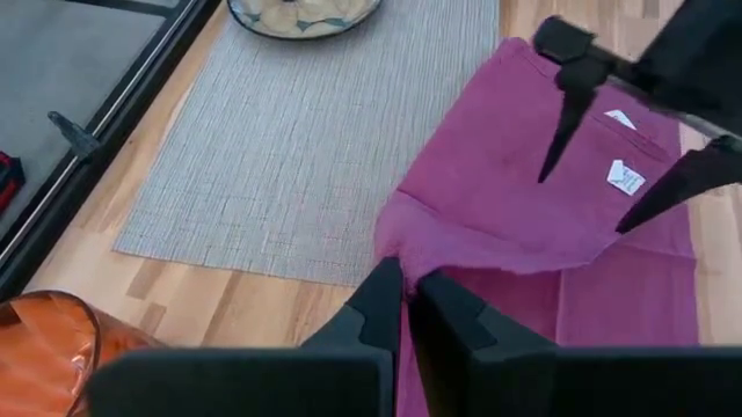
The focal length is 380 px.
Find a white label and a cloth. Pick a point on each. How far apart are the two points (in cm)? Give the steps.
White label: pixel (627, 180), depth ≈ 36.8 cm
Cloth: pixel (596, 285), depth ≈ 32.5 cm
Offset in the image plane ≈ 11.1 cm
Depth offset = 36.8 - 32.5 = 4.3 cm
Total distance = √(offset in the image plane² + depth offset²) = √(11.1² + 4.3²) = 11.9 cm
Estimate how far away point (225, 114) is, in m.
0.429
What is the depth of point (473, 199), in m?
0.364
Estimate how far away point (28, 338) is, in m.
0.236
